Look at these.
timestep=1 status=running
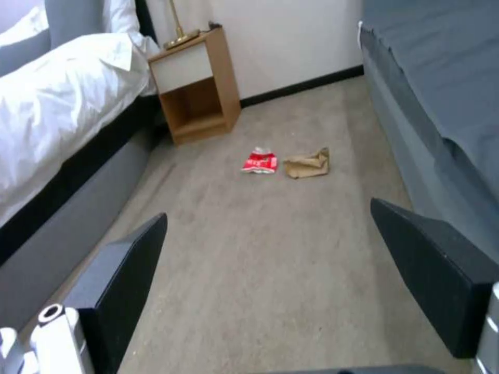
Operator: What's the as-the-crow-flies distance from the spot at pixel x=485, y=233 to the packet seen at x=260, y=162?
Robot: ~0.88 m.
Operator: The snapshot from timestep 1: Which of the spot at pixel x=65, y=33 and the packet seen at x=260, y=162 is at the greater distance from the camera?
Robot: The spot at pixel x=65, y=33.
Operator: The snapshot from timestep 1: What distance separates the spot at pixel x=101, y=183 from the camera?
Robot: ~1.19 m.
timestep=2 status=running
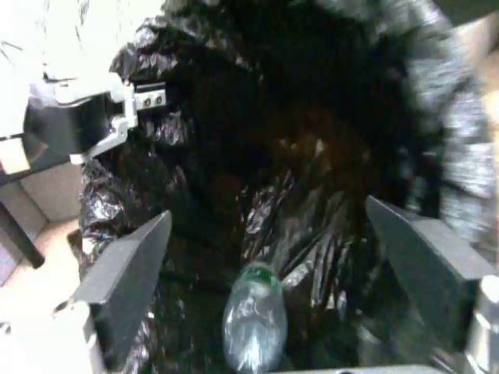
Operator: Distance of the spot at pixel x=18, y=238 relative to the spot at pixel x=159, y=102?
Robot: ~0.63 m.
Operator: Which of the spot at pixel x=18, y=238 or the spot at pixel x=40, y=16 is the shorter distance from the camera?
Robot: The spot at pixel x=40, y=16.
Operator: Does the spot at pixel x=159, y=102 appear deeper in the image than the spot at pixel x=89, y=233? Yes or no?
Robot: Yes.
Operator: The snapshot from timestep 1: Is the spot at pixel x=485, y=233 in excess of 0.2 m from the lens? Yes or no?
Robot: Yes.
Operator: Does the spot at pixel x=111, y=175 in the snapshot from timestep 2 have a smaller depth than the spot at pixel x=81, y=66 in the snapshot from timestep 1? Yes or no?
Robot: Yes.
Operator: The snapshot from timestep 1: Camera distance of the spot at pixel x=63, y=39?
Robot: ~1.42 m.
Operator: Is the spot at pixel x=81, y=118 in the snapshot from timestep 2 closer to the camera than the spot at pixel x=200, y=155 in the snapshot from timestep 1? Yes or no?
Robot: Yes.
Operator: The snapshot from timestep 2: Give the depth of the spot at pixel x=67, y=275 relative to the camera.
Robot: ~0.60 m.
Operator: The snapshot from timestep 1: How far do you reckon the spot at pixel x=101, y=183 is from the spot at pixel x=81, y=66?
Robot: ~0.40 m.
